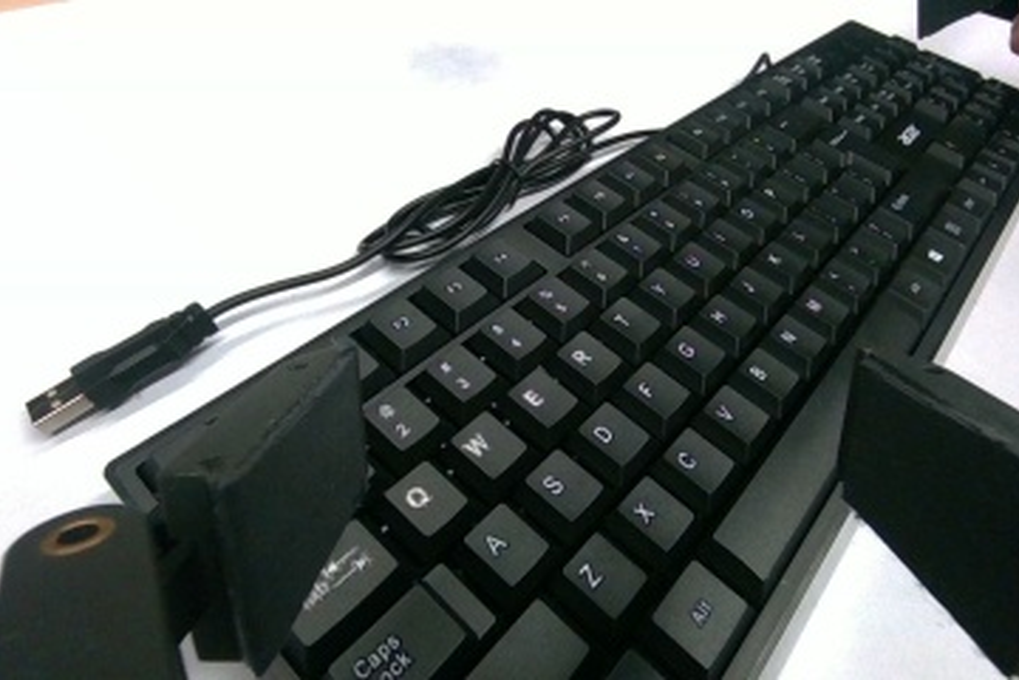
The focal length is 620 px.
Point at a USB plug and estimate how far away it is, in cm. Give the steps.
Location: (131, 364)
Edge pixels: (109, 348), (135, 392)
Apparent size = √((135 - 109)² + (392 - 348)²) = 51 px
True size ≈ 1.3 cm
Distance from the camera = focal length · true size / apparent size = 620 · 1.3 / 51 = 15.8 cm
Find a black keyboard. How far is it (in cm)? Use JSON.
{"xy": [593, 531], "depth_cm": 13.8}
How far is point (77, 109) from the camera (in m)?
0.242
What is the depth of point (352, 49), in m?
0.307
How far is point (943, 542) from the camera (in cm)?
7.5
